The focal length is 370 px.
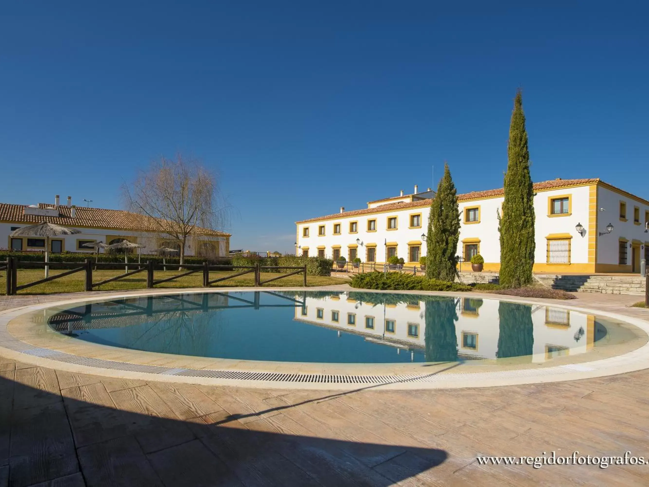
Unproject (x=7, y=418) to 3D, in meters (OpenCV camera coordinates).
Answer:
(-2.27, 1.25, 2.74)

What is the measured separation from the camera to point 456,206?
729 inches

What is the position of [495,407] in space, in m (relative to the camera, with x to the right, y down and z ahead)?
(1.41, 1.35, 3.05)

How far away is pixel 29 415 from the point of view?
2798 millimetres

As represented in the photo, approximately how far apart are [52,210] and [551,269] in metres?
43.7

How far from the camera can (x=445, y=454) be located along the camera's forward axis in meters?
2.26

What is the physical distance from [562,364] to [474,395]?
75.8 inches

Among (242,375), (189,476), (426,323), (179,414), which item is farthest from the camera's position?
(426,323)

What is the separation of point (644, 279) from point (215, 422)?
17901 mm

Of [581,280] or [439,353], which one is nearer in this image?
[439,353]

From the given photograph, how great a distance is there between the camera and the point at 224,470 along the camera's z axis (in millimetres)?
2089

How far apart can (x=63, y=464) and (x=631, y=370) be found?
17.7 feet

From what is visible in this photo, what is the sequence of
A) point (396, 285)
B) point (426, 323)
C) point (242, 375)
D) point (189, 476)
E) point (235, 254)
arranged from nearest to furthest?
point (189, 476) < point (242, 375) < point (426, 323) < point (396, 285) < point (235, 254)

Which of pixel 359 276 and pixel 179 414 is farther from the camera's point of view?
pixel 359 276

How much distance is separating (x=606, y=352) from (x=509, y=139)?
14.2 meters

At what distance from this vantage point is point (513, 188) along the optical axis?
16626mm

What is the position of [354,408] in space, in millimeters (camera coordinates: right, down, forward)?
(247, 1329, 3004)

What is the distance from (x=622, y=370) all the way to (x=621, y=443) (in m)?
2.24

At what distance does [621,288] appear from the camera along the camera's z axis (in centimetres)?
1622

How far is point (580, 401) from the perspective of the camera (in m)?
3.19

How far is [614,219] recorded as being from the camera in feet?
74.4

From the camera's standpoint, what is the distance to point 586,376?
13.0ft

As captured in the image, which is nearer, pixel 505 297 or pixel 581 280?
pixel 505 297
